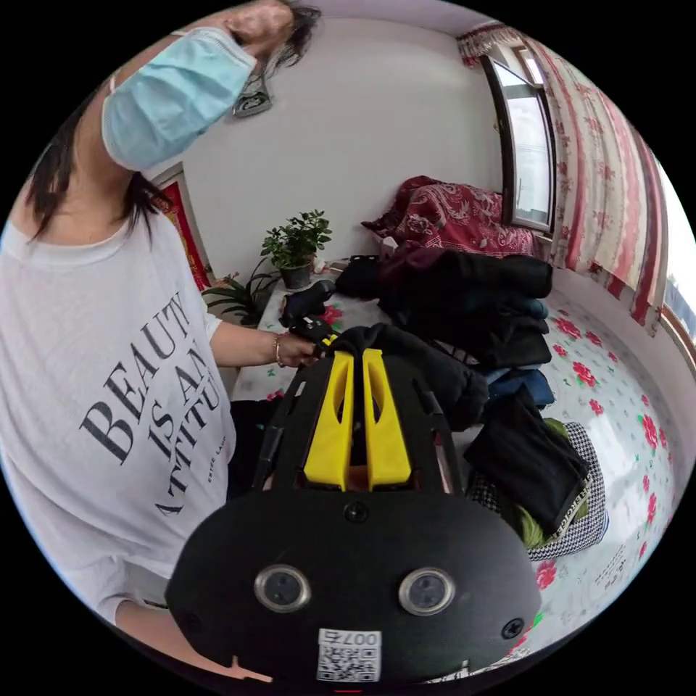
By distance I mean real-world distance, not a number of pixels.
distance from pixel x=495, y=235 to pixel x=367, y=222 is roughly 1.20 meters
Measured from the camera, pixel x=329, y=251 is 1.84 meters away.
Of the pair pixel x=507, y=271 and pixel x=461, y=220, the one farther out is pixel x=461, y=220.
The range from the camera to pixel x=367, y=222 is 1.70 meters.
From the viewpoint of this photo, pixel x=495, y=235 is 1.34 meters away.
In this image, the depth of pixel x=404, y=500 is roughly 0.05 meters.
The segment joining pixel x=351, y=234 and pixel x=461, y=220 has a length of 1.02 meters.
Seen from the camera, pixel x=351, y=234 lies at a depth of 1.77 meters.
